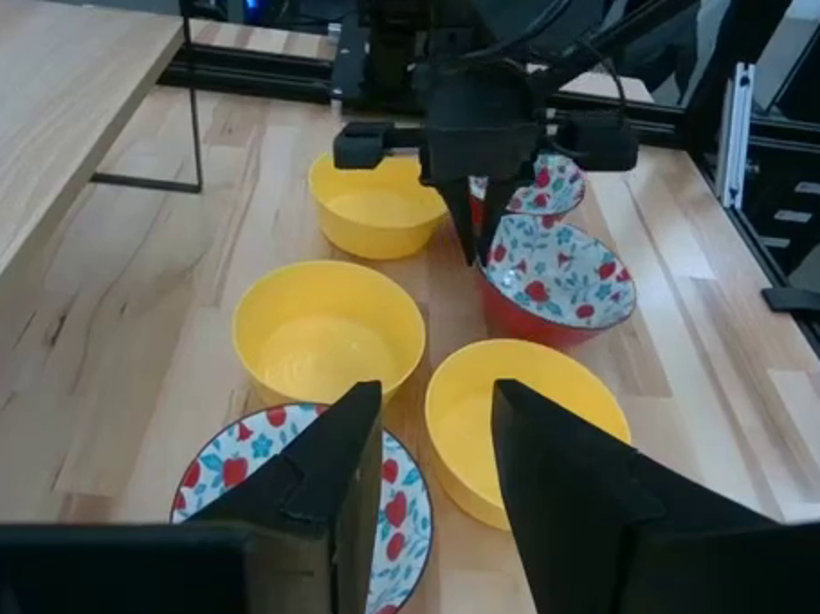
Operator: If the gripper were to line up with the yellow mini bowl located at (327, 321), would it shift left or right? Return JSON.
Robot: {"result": "left"}
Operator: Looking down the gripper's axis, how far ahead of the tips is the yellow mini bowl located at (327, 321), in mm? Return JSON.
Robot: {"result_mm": 296}
